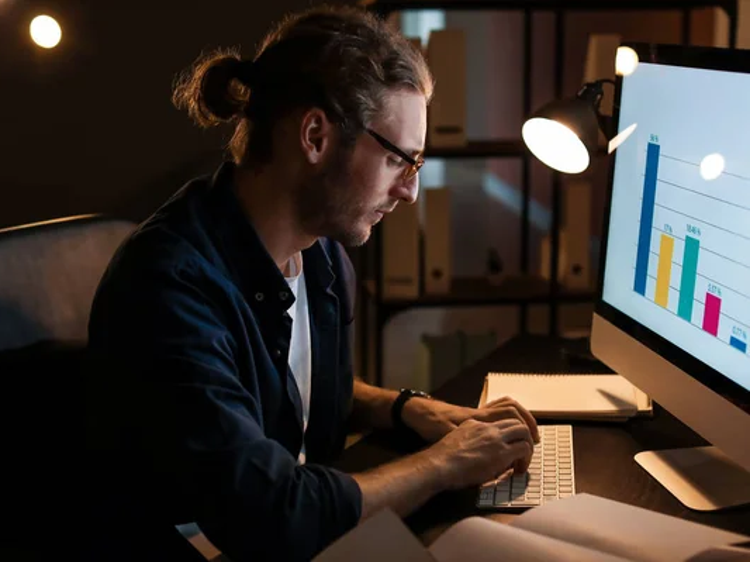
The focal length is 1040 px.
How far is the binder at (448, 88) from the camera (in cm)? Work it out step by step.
Edge pixels: (445, 29), (445, 147)
Physical span ≈ 34.5 cm
Span in pixels = 147 - 29 = 118 px
Distance = focal length · physical span / span in pixels = 1040 · 34.5 / 118 = 304.1 cm
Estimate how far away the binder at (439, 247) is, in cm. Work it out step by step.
Edge pixels: (437, 187), (438, 294)
Physical span ≈ 32.5 cm
Span in pixels = √((438 - 437)² + (294 - 187)²) = 107 px
Distance = focal length · physical span / span in pixels = 1040 · 32.5 / 107 = 315.9 cm
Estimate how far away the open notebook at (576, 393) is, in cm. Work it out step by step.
Edge pixels: (480, 395), (650, 400)
Physical span ≈ 25.6 cm
Span in pixels = √((650 - 480)² + (400 - 395)²) = 170 px
Distance = focal length · physical span / span in pixels = 1040 · 25.6 / 170 = 156.6 cm
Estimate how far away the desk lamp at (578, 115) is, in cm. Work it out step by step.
Edge pixels: (525, 146), (638, 59)
Physical span ≈ 21.3 cm
Span in pixels = √((638 - 525)² + (146 - 59)²) = 143 px
Distance = focal length · physical span / span in pixels = 1040 · 21.3 / 143 = 154.9 cm
